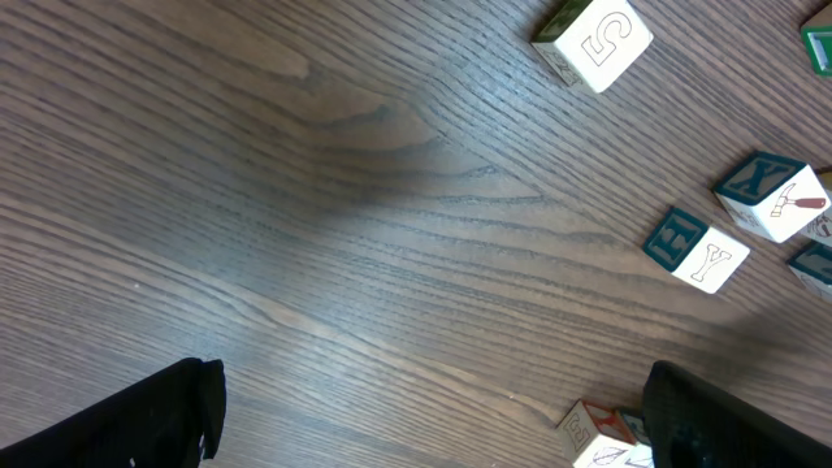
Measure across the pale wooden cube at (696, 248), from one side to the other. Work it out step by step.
Physical span ≈ 3.0 cm
Edge pixels: (678, 278), (710, 226)
Apparent span = √((710 - 678)² + (278 - 226)²) = 61 px
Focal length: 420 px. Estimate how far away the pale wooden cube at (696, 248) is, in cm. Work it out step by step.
Depth = focal length · physical span / apparent span = 420 · 3.0 / 61 = 20.7 cm
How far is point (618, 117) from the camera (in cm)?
21.0
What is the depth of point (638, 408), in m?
0.297
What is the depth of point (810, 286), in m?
0.257
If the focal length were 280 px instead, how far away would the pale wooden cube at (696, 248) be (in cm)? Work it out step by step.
Depth = focal length · physical span / apparent span = 280 · 3.0 / 61 = 13.8 cm
